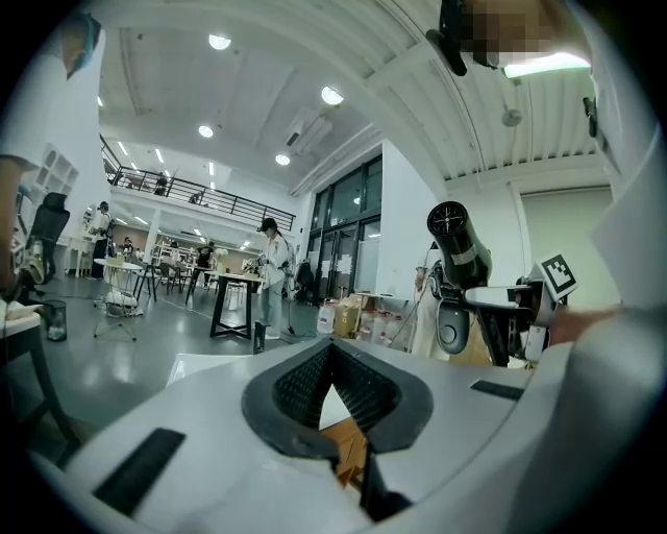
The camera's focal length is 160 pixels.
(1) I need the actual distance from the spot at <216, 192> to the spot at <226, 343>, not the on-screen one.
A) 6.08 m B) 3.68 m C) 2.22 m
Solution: A
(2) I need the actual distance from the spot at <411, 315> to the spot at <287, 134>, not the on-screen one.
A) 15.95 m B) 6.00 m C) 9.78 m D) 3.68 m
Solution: B
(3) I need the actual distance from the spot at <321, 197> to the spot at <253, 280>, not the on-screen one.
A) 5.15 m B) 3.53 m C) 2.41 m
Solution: A
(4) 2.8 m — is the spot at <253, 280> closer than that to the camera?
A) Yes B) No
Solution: A
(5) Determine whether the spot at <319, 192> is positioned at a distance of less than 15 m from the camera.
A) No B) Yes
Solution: B
